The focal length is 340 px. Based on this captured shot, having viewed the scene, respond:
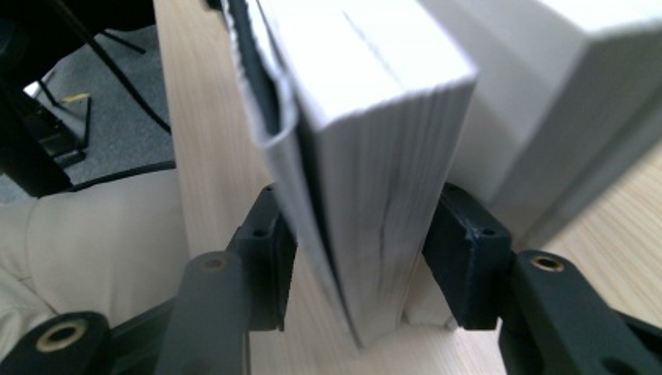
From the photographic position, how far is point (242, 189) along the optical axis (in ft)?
0.952

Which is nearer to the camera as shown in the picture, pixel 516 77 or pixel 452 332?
pixel 516 77

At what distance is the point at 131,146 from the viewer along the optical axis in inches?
50.60

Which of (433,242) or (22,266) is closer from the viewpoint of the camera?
(433,242)

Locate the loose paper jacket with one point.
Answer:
(269, 94)

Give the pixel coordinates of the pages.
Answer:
(375, 117)

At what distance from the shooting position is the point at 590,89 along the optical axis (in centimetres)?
7.6

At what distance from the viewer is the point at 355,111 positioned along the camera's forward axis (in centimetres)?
6.3

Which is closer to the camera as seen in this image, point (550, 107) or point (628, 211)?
point (550, 107)

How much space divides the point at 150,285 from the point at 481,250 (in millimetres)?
381

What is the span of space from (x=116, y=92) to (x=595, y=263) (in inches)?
68.00

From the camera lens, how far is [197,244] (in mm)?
268

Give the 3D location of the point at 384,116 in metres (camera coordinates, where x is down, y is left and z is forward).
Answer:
(-0.014, -0.011, 0.066)

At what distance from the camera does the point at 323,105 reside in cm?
6.3

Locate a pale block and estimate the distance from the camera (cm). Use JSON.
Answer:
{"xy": [562, 86], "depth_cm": 7.4}

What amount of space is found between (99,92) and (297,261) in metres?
1.653

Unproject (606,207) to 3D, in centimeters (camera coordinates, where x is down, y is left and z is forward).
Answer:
(1.3, -20.0, 24.3)

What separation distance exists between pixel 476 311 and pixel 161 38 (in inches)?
19.12

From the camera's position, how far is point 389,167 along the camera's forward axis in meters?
0.079

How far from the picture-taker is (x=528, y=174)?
0.326ft
